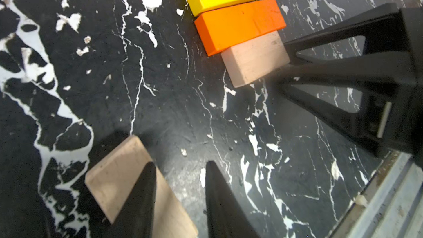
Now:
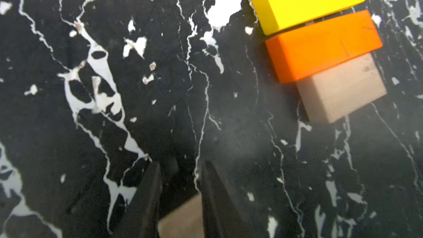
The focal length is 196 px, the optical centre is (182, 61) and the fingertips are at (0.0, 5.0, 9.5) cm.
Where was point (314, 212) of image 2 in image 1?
[240, 161]
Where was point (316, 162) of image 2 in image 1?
[240, 120]
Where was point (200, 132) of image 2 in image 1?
[135, 98]
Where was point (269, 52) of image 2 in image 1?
[197, 30]
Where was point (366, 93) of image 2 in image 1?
[275, 61]
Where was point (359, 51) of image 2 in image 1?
[268, 29]
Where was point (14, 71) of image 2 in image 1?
out of view
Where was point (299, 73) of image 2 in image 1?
[221, 45]
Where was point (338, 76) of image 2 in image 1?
[252, 47]
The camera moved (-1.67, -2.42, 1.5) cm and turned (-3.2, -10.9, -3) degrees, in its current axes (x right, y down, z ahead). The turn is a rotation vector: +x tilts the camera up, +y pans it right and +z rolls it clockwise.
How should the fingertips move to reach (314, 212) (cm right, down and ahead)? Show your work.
Same point in image 1: (240, 161)
Lens distortion: small
Without the rotation = (240, 161) rotated by (3.2, 10.9, 3) degrees = (276, 158)
Parallax in y = 158 - 212 = -54 px
Pixels from centre = 158 - 61 = 97 px
Depth = (focal length × move down - pixels from centre × move ahead) / parallax = (196 × (-2.42) - 97 × 1.5) / (-54) = (-474.32 - 145.5) / (-54) = -619.82 / (-54) = 11.5 cm
Right of the camera ≈ 7.9 cm
Down from the camera ≈ 8.4 cm
From the fingertips = (right, down, depth) - fingertips = (7.9, 8.4, 11.5) - (0.0, 5.0, 9.5) = (7.9, 3.4, 2.0) cm
Between the fingers? no
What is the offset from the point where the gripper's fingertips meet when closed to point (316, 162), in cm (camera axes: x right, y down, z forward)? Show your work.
Same point in image 1: (240, 120)
Lens distortion: small
Without the rotation = (240, 120) rotated by (3.2, 10.9, 3) degrees = (279, 116)
Parallax in y = 116 - 162 = -46 px
Pixels from centre = 116 - 61 = 55 px
Depth = (focal length × move down - pixels from centre × move ahead) / parallax = (196 × (-2.42) - 55 × 1.5) / (-46) = (-474.32 - 82.5) / (-46) = -556.82 / (-46) = 12.1 cm
Right of the camera ≈ 8.4 cm
Down from the camera ≈ 5.9 cm
From the fingertips = (right, down, depth) - fingertips = (8.4, 5.9, 12.1) - (0.0, 5.0, 9.5) = (8.4, 0.9, 2.6) cm
Between the fingers? no
